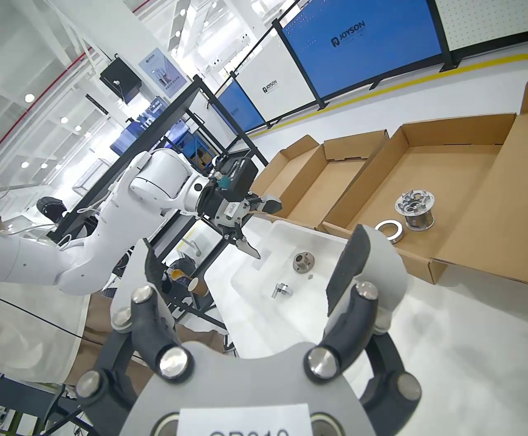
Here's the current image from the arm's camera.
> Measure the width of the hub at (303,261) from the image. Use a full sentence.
The estimated width of the hub at (303,261) is 0.055 m.
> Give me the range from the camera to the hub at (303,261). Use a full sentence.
The z-distance from the camera to the hub at (303,261) is 0.454 m.
